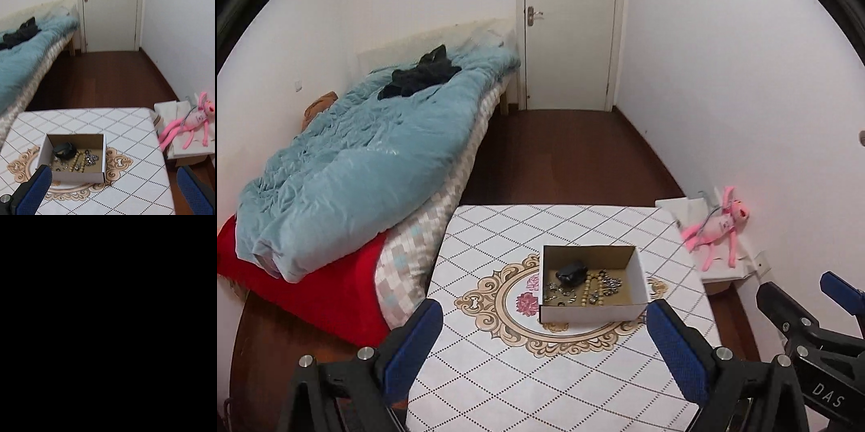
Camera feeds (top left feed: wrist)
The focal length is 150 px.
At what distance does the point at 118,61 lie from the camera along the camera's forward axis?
199.6 cm

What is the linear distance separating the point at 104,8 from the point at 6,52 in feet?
4.846

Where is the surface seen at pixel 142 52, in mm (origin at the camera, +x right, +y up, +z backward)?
(536, 869, -2219)

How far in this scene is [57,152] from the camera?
0.383 meters

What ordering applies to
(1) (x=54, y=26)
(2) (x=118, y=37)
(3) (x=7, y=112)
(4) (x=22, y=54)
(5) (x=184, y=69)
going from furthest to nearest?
1. (2) (x=118, y=37)
2. (1) (x=54, y=26)
3. (5) (x=184, y=69)
4. (4) (x=22, y=54)
5. (3) (x=7, y=112)

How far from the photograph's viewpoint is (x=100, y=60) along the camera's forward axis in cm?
202.8

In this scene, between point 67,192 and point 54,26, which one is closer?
point 67,192

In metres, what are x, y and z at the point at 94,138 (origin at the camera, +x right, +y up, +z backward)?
(-0.037, -0.087, -0.419)

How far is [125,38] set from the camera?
2.200m

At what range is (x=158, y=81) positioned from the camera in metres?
1.600

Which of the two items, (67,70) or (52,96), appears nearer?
(52,96)

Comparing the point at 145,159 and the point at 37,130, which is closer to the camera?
the point at 145,159

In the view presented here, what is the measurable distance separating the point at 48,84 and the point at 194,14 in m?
1.568

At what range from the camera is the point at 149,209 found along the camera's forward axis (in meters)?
0.302

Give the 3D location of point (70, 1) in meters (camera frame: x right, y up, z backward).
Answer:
(-0.514, 1.467, -1.654)

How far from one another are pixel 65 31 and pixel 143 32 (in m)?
1.167

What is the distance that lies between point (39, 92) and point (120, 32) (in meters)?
1.494

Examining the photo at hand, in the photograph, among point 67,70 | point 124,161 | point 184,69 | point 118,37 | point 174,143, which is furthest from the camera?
point 118,37

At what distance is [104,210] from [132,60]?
1990mm

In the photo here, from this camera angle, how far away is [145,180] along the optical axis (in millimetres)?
366

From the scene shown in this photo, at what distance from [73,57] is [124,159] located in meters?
2.032

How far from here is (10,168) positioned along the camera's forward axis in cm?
38.9

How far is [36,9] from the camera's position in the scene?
63.82 inches
